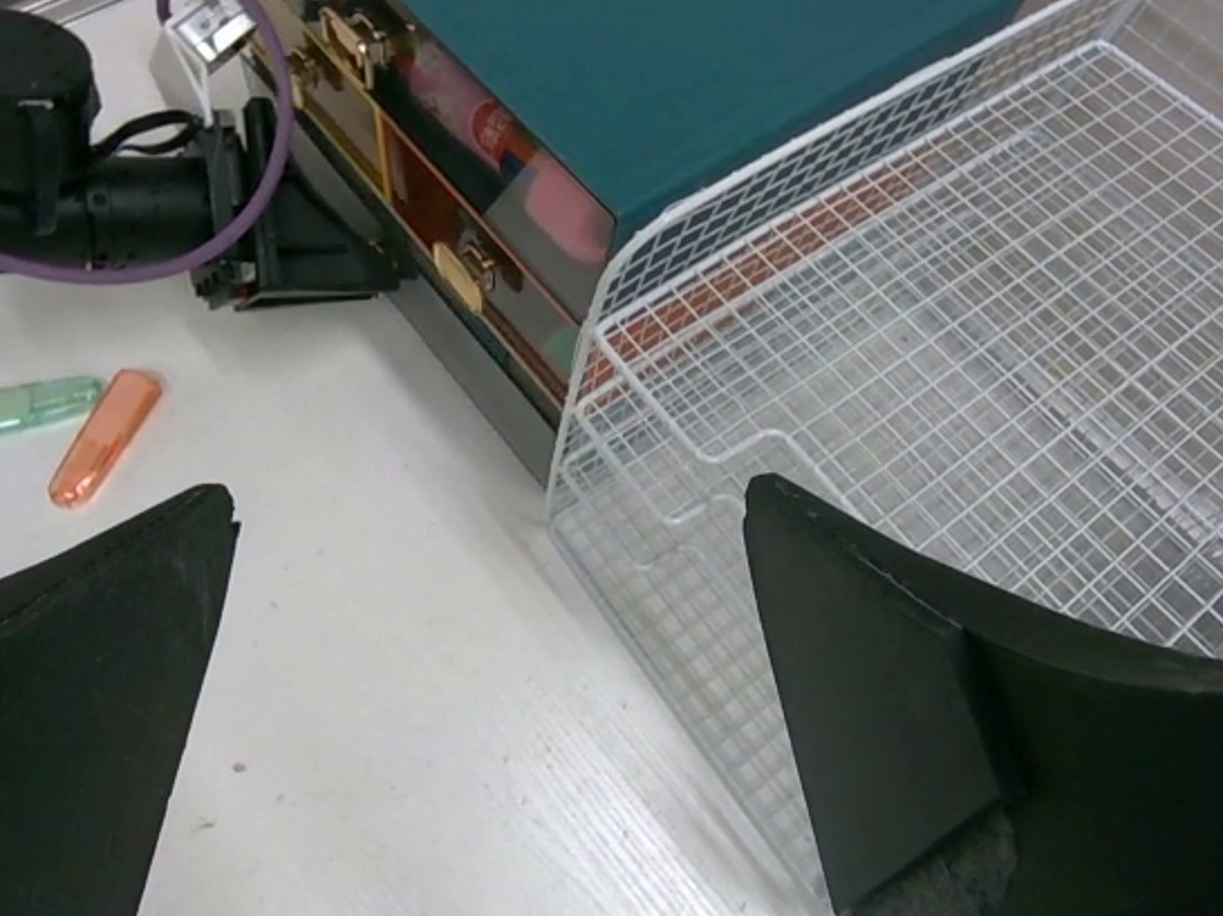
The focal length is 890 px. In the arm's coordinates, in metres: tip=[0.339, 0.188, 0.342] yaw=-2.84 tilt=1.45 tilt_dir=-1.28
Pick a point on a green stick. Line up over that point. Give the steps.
Green stick: at (19, 410)
Spot straight below the gripper: (463, 791)
Error right in the picture: about -0.252 m
Error up in the picture: about 0.191 m
Picture right, in the arm's axes = (cos(yaw), sin(yaw)) = (cos(-2.84), sin(-2.84)) = (-0.955, -0.297)
Picture up, in the arm's axes = (-sin(yaw), cos(yaw)) = (0.297, -0.955)
Move = error right * picture right + error up * picture up = -0.252 * (-0.955, -0.297) + 0.191 * (0.297, -0.955) = (0.297, -0.108) m
New position = tip + move = (0.339, 0.188) + (0.297, -0.108) = (0.636, 0.080) m
Distance to move = sqrt(0.297^2 + (-0.108)^2) = 0.316 m
Lined up to begin with (within 0.02 m)? 0.316 >= 0.02, so no
